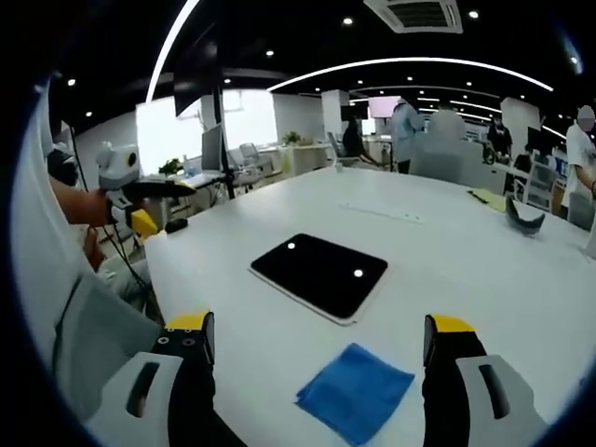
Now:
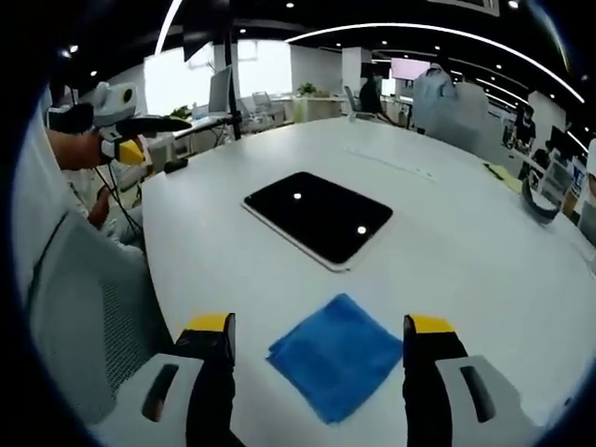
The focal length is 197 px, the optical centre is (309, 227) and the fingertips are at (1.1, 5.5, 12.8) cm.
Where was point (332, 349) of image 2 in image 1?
[352, 388]
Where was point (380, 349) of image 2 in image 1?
[392, 383]
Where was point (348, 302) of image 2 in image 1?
[359, 349]
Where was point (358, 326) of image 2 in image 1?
[371, 367]
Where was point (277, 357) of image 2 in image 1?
[304, 400]
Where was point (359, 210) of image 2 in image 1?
[358, 266]
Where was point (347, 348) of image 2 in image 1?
[363, 386]
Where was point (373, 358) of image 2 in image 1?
[387, 390]
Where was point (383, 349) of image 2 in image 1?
[394, 382]
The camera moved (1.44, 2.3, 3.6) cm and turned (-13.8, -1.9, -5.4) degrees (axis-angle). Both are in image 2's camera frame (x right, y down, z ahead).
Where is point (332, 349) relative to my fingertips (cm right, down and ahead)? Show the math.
Same point in image 1: (352, 388)
Lens distortion: too large to triangulate
Estimated depth ≈ 14.7 cm
Right of the camera ≈ 2.1 cm
Down from the camera ≈ 10.7 cm
Offset = (right, down, depth) - fingertips = (2.1, 10.7, 14.7) - (1.1, 5.5, 12.8) = (1.0, 5.2, 1.9) cm
Between the fingers? no
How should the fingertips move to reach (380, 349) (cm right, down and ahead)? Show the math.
Same point in image 1: (392, 383)
Lens distortion: too large to triangulate
Estimated depth ≈ 14.3 cm
Right of the camera ≈ 6.4 cm
Down from the camera ≈ 11.0 cm
Offset = (right, down, depth) - fingertips = (6.4, 11.0, 14.3) - (1.1, 5.5, 12.8) = (5.3, 5.5, 1.5) cm
Between the fingers? no
